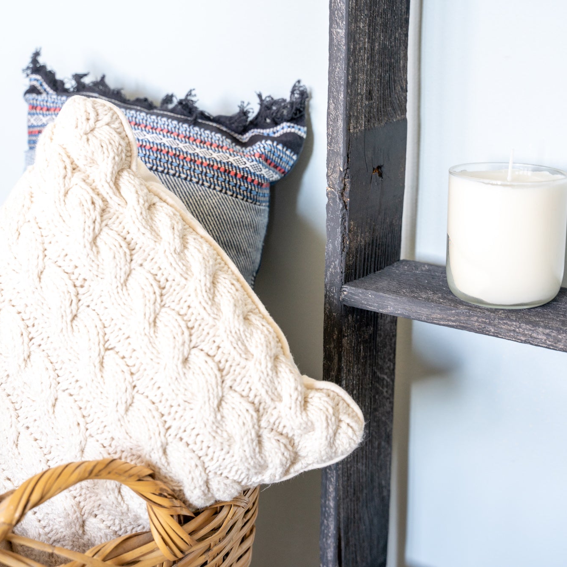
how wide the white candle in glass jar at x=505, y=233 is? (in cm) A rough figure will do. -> 9 cm
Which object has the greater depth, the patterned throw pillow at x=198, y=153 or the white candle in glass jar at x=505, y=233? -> the patterned throw pillow
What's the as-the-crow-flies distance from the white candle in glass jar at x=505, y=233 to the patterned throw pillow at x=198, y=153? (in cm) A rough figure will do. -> 30 cm
